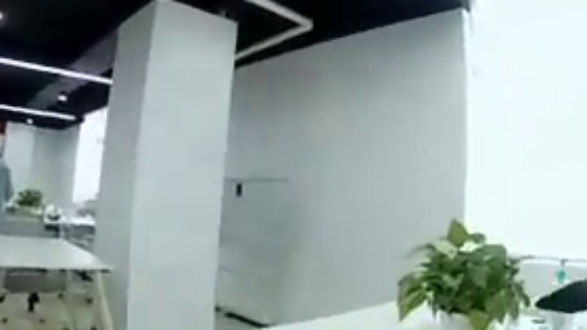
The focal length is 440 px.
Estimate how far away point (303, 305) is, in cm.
339.4
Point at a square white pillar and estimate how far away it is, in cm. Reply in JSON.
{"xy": [159, 197], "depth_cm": 285.0}
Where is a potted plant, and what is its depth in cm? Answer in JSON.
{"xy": [466, 278], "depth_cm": 104.6}
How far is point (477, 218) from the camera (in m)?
2.504
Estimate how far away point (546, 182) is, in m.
2.196
